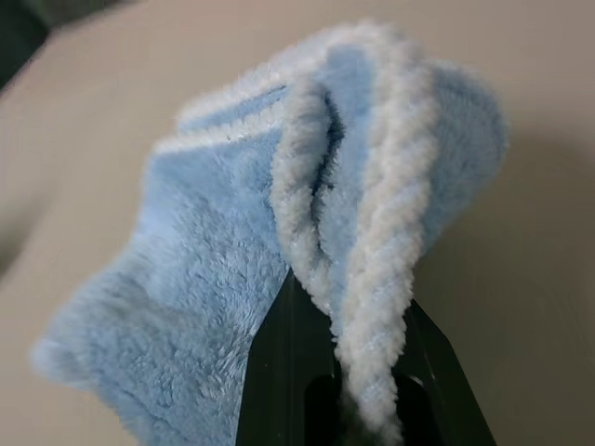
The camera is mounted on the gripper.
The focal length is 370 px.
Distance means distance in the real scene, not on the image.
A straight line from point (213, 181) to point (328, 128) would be 44 millimeters long.
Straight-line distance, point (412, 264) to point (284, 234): 24 millimeters.
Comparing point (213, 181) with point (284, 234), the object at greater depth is point (213, 181).
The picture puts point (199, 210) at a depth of 106 millimeters.
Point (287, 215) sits 70 millimeters from the camera.
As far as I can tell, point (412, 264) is 60 millimeters from the camera.
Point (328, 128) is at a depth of 70 millimeters.
